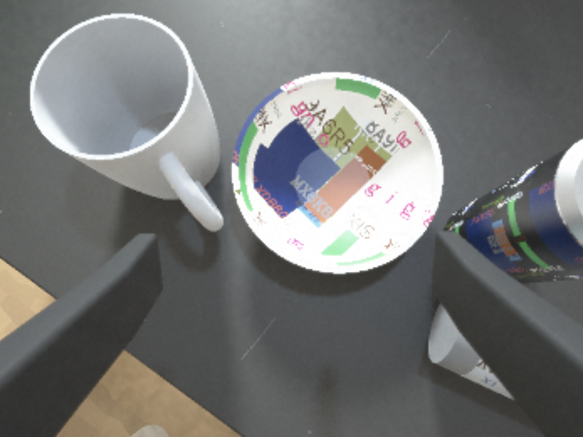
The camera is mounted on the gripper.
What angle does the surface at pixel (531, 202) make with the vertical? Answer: 0 degrees
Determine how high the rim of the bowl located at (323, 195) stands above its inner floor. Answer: 4 cm
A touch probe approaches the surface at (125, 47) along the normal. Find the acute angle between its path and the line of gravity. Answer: 89 degrees
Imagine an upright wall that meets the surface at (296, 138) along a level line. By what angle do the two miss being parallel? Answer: 54 degrees
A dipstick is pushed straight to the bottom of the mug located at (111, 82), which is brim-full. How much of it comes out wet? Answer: 10 cm
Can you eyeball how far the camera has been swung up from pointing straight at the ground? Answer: 11 degrees
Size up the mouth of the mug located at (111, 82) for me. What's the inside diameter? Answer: 7 cm
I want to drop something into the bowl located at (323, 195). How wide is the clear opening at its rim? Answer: 12 cm
